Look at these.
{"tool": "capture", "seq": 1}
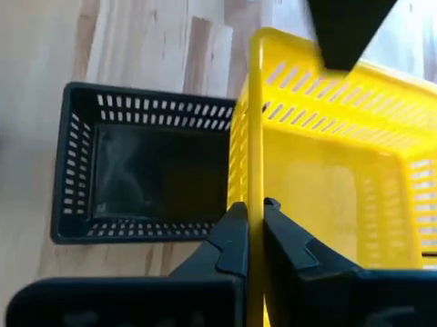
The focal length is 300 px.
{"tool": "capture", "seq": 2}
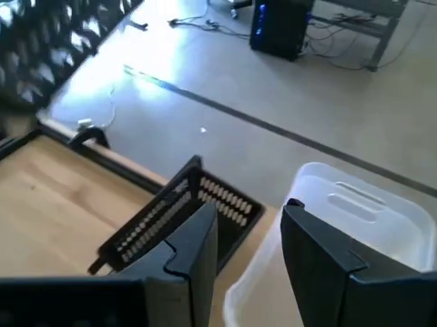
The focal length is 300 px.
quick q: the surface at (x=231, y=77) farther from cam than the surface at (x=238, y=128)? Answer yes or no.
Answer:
yes
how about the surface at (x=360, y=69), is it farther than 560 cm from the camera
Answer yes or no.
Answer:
no
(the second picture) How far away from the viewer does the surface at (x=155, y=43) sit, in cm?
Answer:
287.8
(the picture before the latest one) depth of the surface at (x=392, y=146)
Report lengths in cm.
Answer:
20.6
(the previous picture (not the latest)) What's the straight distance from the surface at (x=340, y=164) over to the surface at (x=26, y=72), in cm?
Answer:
26.6
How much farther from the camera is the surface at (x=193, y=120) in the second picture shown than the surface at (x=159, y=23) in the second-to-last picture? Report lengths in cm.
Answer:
182.3
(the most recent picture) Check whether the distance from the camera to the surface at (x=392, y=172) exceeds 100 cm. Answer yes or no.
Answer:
yes
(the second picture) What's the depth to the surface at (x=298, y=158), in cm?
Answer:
190.8
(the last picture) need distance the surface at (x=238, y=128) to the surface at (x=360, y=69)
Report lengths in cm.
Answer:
151.3
